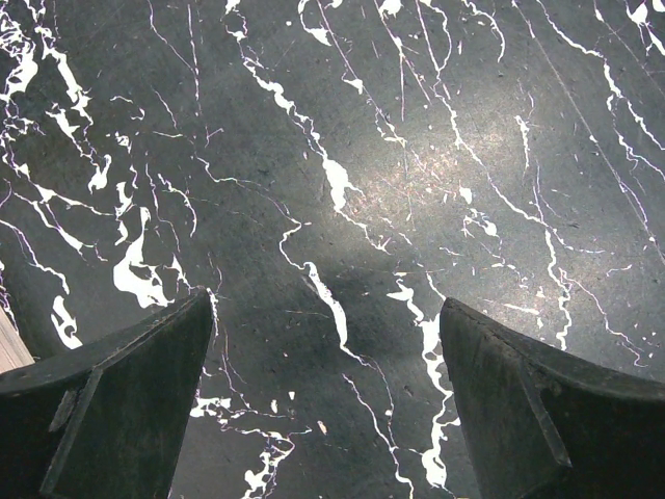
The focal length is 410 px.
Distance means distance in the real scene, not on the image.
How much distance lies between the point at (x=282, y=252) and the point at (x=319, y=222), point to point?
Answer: Around 2.6 centimeters.
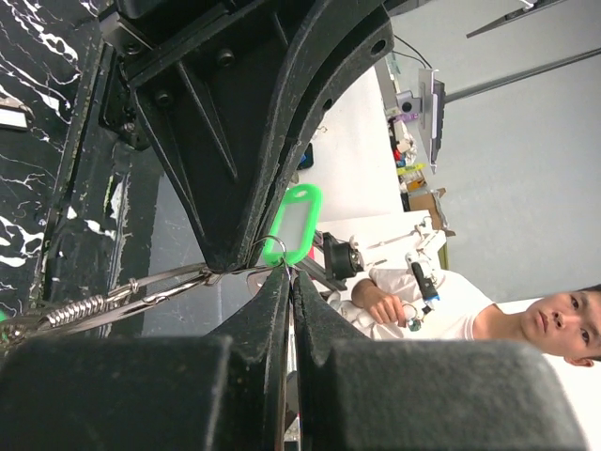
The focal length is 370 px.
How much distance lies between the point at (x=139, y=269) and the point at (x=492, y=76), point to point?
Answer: Around 260.3 centimeters.
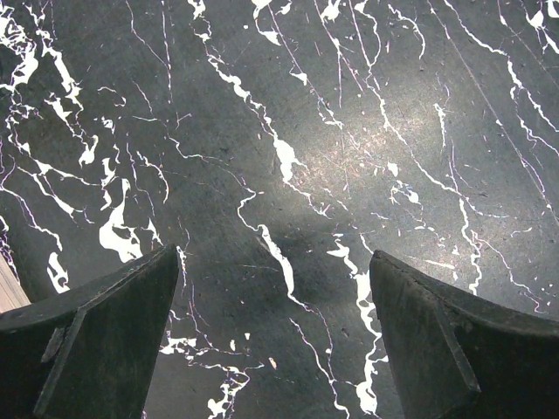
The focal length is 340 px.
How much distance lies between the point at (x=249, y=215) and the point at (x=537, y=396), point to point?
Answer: Around 18.0 centimeters.
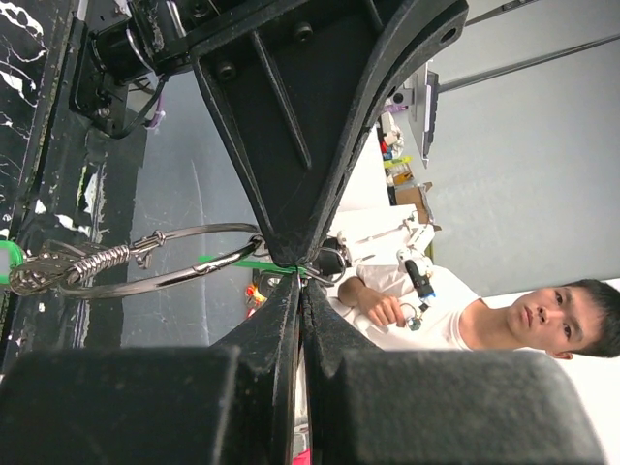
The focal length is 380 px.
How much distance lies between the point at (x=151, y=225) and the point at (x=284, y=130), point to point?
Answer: Around 41.6 centimeters.
